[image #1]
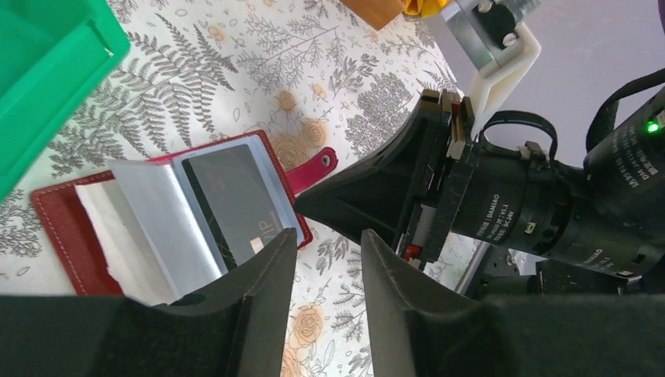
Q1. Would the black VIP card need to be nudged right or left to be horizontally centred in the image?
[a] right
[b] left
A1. [a] right

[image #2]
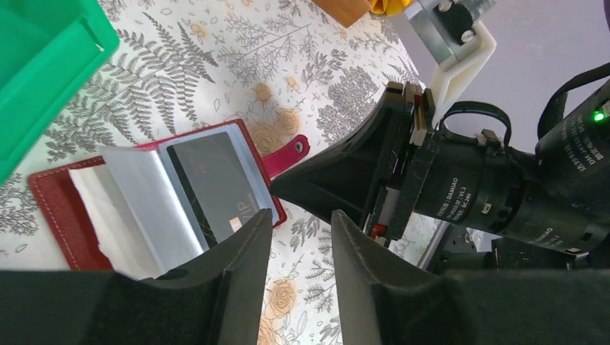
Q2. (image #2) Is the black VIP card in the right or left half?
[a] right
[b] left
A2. [b] left

